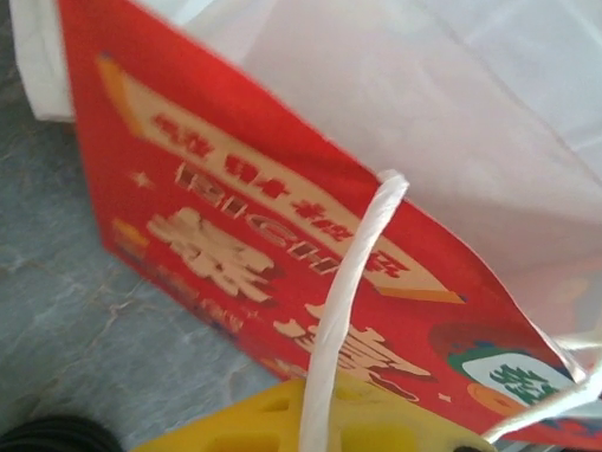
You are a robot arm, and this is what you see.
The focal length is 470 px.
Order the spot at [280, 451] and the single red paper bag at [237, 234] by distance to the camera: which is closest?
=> The spot at [280, 451].
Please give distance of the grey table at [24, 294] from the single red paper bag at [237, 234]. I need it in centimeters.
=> Around 21.7 cm.
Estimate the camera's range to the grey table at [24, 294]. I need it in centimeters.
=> Around 30.3 cm.
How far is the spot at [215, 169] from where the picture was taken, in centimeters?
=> Around 12.6 cm.
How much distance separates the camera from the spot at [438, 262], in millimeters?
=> Around 106 mm.
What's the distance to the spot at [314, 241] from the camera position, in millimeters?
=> Around 129 mm.
